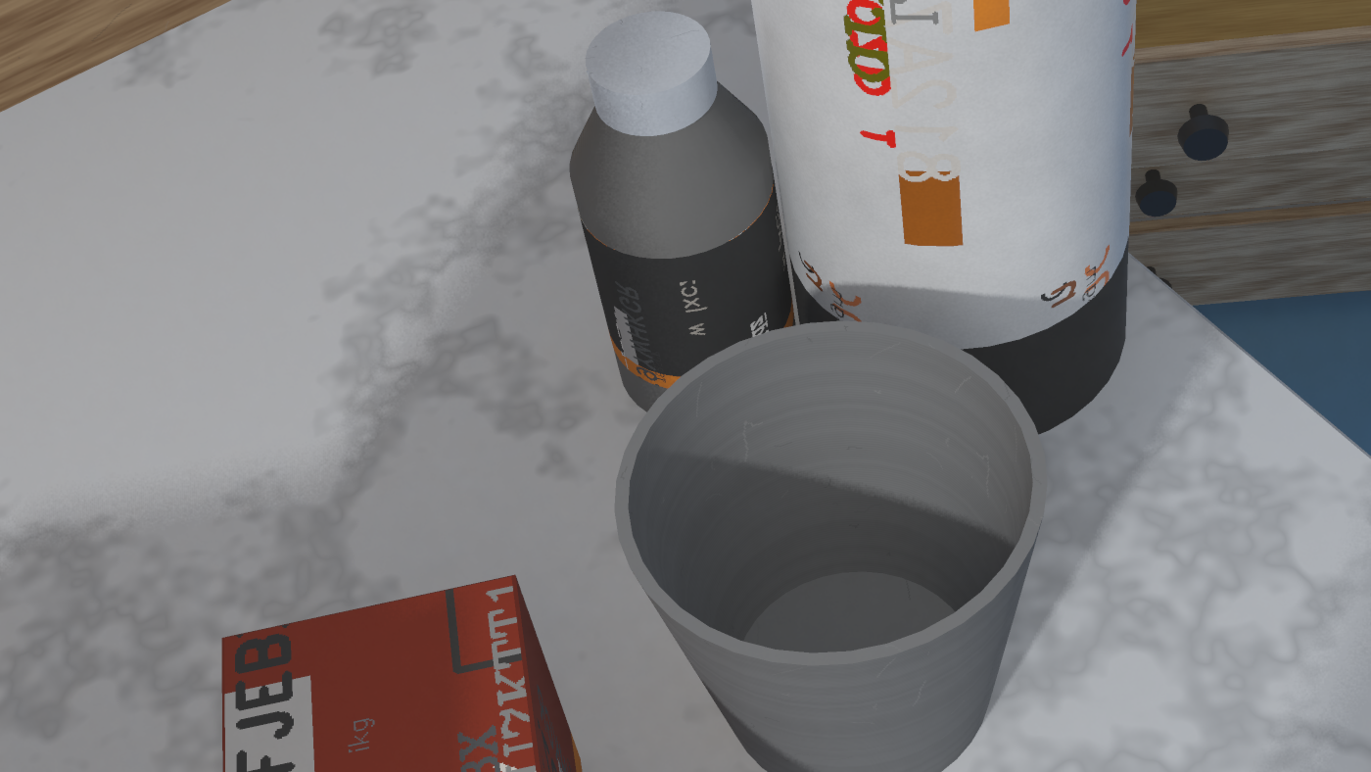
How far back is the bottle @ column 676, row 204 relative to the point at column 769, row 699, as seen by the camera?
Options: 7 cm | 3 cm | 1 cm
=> 7 cm
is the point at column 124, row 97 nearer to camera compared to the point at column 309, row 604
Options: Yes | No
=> No
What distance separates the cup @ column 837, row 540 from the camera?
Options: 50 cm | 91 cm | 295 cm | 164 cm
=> 50 cm
